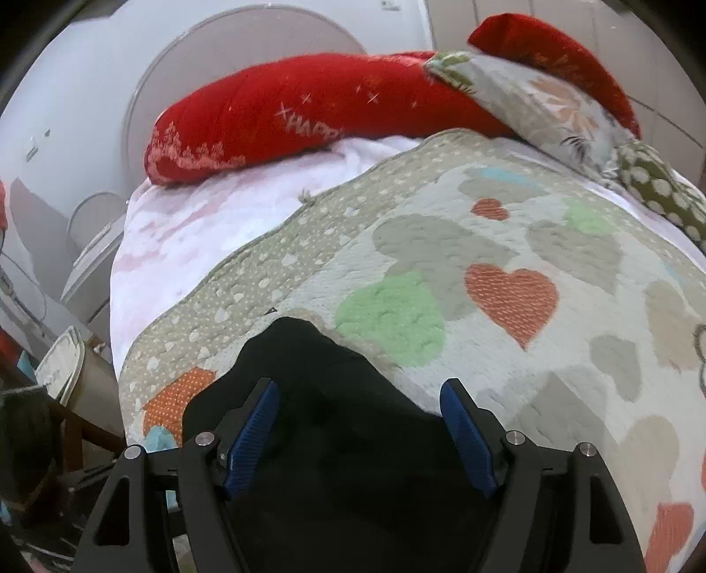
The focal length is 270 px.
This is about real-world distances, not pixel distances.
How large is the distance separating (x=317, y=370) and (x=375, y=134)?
1.646 ft

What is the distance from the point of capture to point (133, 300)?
0.993 ft

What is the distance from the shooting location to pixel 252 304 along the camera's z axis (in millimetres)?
267

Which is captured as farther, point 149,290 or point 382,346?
point 149,290

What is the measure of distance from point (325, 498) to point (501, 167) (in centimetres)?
46.2

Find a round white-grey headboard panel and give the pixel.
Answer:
(247, 57)

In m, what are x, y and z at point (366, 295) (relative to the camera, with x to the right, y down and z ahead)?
(0.010, -0.016, 0.245)

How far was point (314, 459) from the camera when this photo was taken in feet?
0.446

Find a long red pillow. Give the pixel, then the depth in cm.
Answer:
(274, 118), 43.6 cm

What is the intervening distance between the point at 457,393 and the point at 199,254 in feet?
1.308

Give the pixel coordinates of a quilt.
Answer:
[507,352]

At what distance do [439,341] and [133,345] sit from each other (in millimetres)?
333

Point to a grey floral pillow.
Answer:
(542, 106)

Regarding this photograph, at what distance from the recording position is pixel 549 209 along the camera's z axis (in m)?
0.258

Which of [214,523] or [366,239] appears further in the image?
[366,239]

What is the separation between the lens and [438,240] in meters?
0.269

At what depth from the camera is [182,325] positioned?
0.831ft

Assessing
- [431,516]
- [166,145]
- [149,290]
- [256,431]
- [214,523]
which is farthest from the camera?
[166,145]

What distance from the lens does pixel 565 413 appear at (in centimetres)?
14.1

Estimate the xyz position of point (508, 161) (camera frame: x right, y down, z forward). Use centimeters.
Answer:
(25.8, -25.6, 35.3)

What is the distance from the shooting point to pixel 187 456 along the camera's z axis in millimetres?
61
